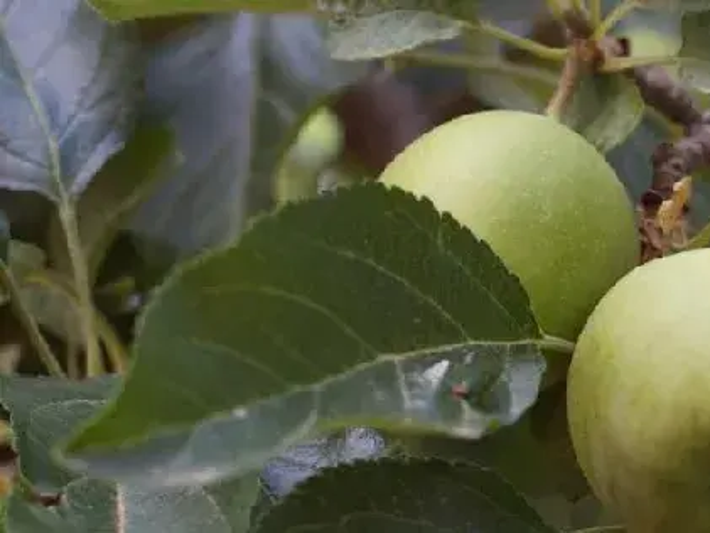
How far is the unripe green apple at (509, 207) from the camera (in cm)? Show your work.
Opposite edges: (434, 127), (611, 287)
Physical size ≈ 4.1 cm
Size in the image = √((611 − 434)² + (287 − 127)²) = 239 px
Focal length ≈ 4940 px
Distance = focal length × physical size / size in the image = 4940 × 4.1 / 239 = 84.7 cm
